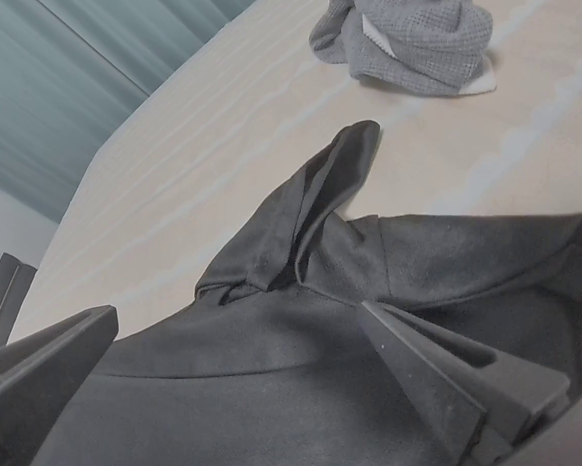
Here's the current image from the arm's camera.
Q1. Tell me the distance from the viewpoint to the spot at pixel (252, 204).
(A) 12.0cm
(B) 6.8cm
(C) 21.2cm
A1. (C) 21.2cm

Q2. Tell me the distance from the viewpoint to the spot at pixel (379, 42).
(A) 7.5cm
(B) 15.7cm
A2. (B) 15.7cm

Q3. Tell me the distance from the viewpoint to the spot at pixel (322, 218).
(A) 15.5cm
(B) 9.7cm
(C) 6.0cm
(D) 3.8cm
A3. (A) 15.5cm

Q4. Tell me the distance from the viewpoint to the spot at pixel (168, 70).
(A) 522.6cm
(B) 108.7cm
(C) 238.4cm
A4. (B) 108.7cm

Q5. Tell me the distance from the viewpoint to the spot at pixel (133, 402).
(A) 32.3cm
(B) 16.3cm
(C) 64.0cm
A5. (B) 16.3cm

